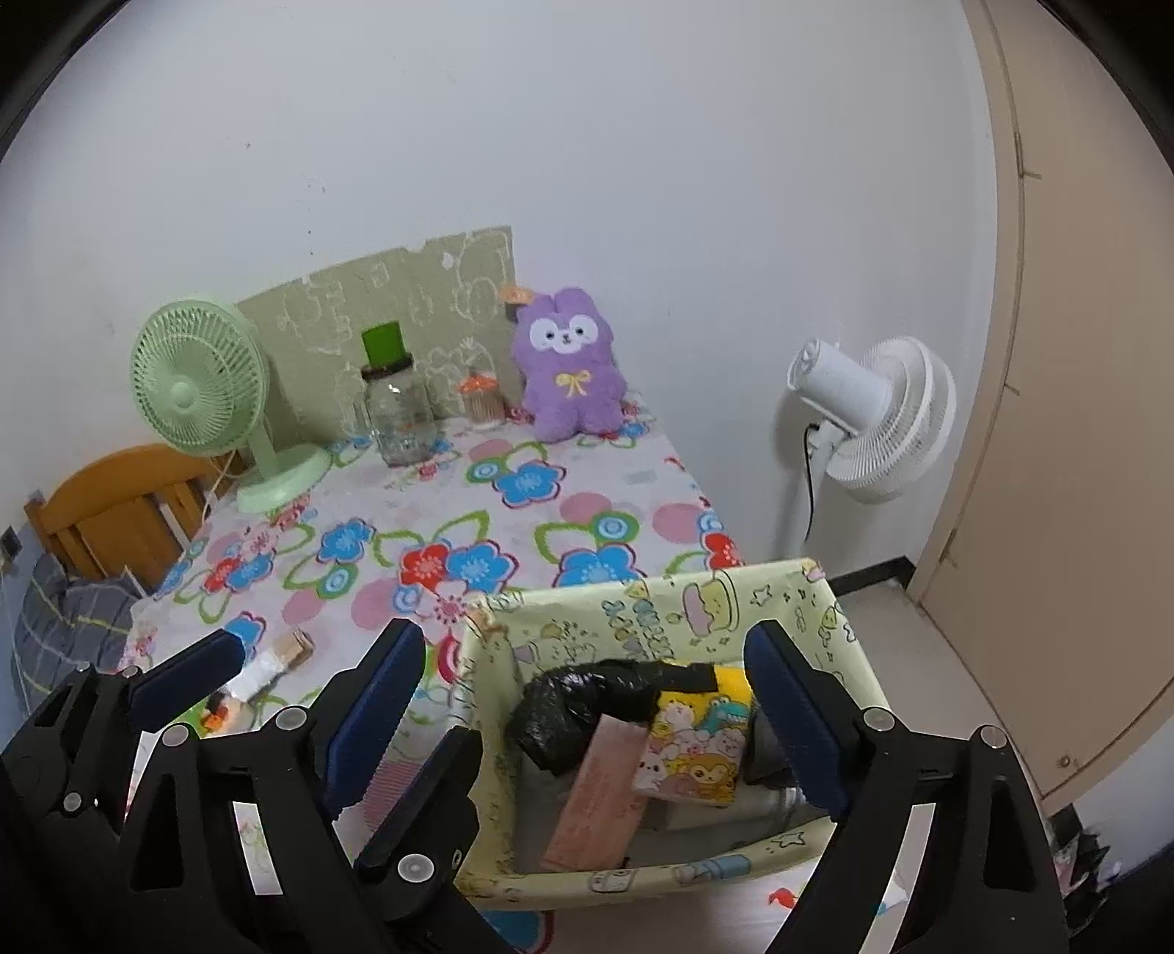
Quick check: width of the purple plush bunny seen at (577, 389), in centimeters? approx. 11.9 cm
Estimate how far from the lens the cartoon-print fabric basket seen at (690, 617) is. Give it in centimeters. approx. 24.3 cm
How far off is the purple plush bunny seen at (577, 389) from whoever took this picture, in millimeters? approx. 555 mm
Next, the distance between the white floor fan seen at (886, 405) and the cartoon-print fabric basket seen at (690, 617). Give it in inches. approx. 21.8 in
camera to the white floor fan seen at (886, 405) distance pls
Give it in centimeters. approx. 56.2 cm
